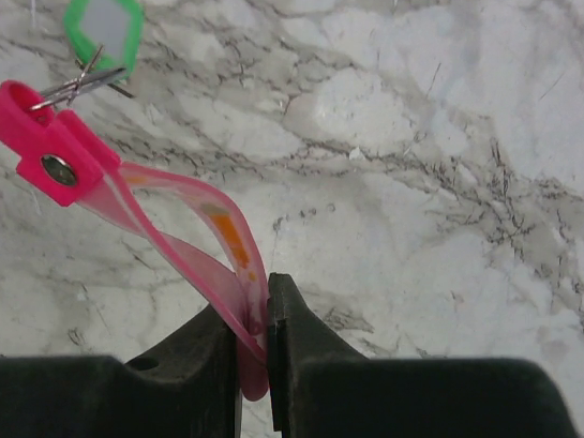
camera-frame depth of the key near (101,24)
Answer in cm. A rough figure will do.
Estimated at 22 cm.

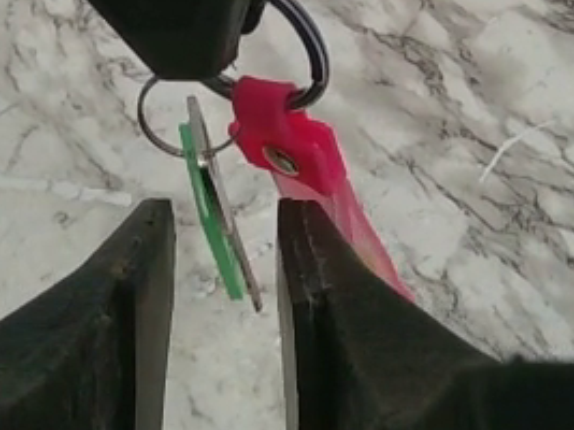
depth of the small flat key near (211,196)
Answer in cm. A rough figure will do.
Estimated at 16 cm.

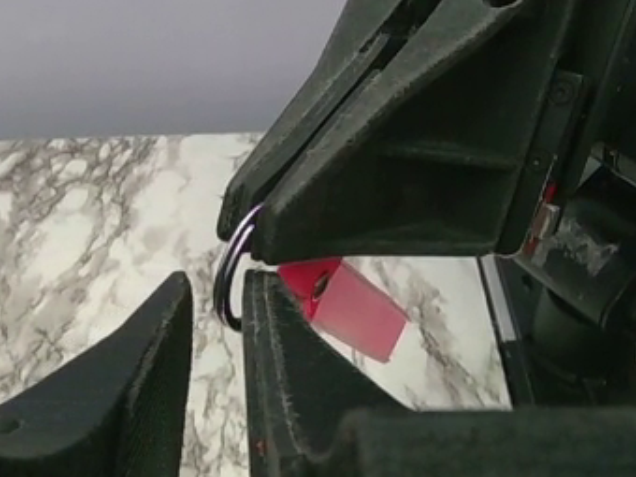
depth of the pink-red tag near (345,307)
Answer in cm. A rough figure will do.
Estimated at 19 cm.

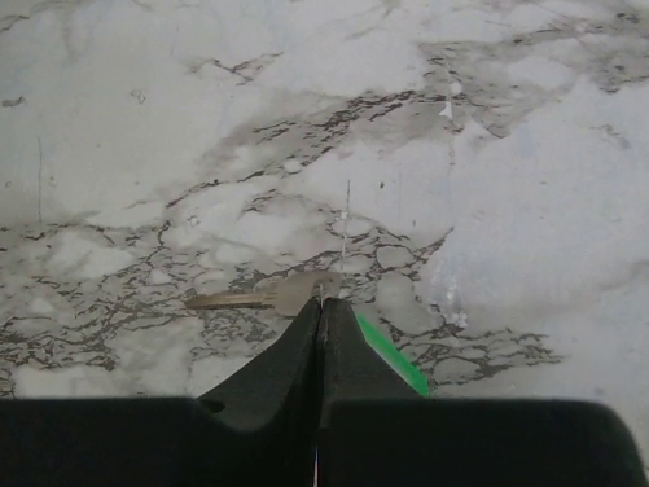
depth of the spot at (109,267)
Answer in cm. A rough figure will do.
Estimated at 18 cm.

